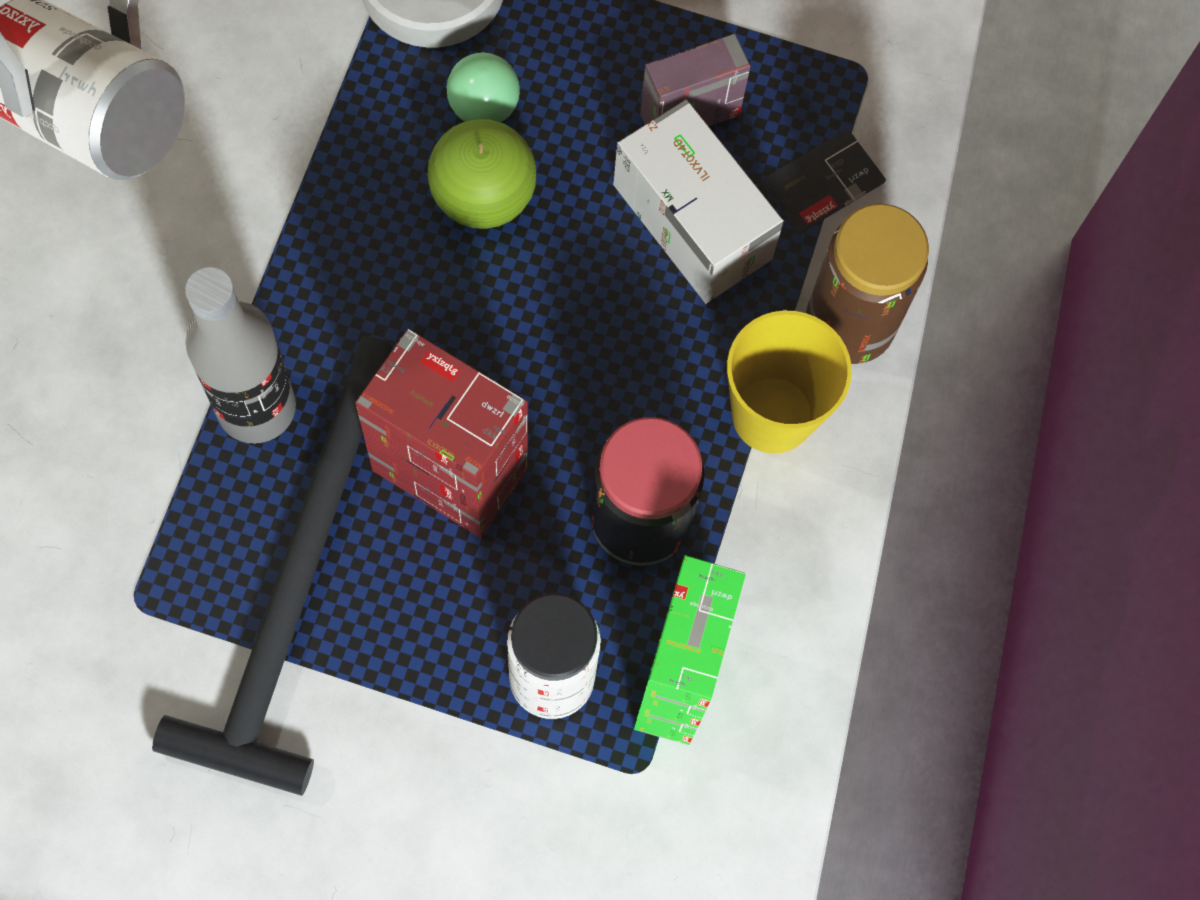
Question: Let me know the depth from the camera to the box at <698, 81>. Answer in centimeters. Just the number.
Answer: 150

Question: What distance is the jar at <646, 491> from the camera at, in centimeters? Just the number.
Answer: 135

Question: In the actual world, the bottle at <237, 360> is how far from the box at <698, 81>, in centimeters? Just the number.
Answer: 42

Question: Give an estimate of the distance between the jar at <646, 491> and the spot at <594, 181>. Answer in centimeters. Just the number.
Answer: 32

